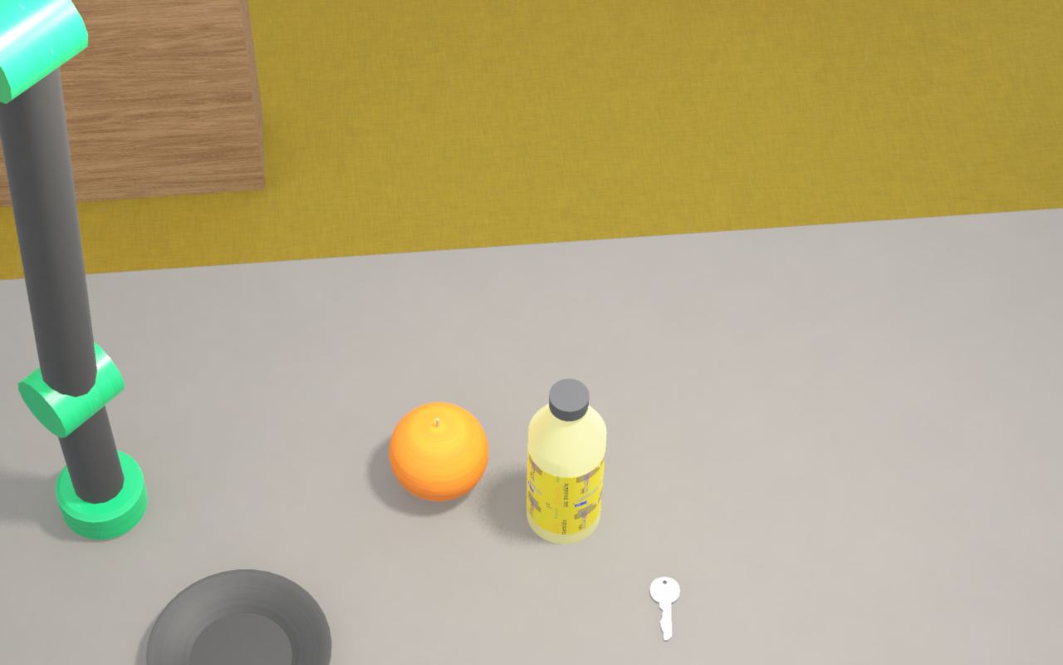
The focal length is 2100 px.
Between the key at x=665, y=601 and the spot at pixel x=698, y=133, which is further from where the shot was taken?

I think the spot at pixel x=698, y=133.

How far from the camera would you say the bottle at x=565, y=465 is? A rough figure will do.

1.6 m.

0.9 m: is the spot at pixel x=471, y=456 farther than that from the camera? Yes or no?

yes

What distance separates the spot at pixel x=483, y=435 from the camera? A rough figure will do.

I'd estimate 1.7 m.

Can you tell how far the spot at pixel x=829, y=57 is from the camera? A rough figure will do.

Roughly 3.2 m from the viewpoint.

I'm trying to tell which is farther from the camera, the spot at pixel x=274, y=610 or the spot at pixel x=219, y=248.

The spot at pixel x=219, y=248, I'd say.

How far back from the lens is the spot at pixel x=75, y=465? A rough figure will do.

Looks like 1.6 m.

